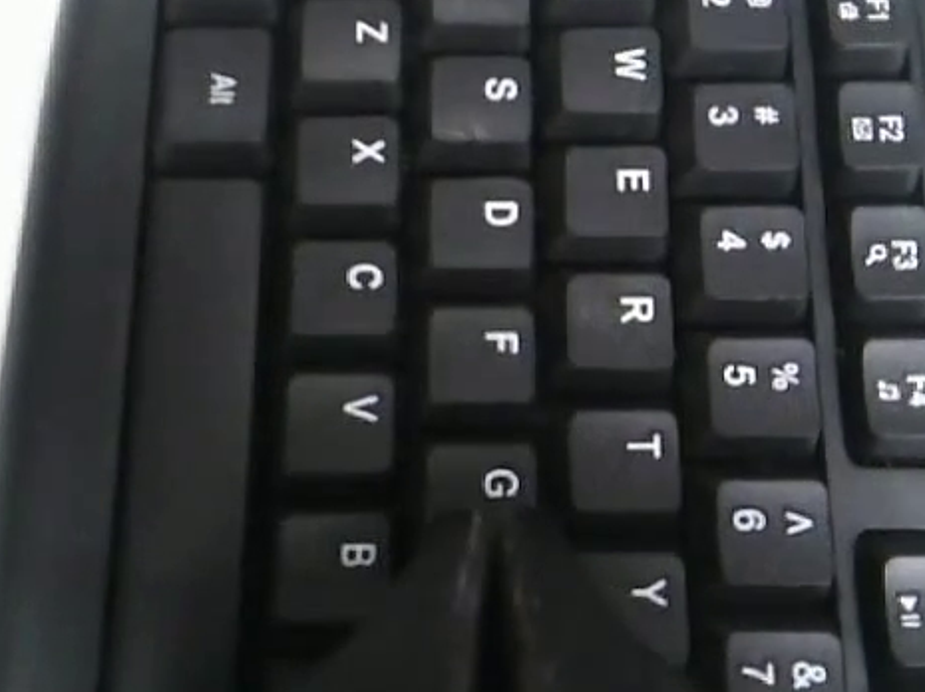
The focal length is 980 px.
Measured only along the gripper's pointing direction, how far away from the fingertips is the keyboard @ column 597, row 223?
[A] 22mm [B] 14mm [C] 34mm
C
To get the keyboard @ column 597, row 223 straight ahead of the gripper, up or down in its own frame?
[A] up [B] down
A
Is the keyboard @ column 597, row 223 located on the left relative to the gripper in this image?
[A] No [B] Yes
A
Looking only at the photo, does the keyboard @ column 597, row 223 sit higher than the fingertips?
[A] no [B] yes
B
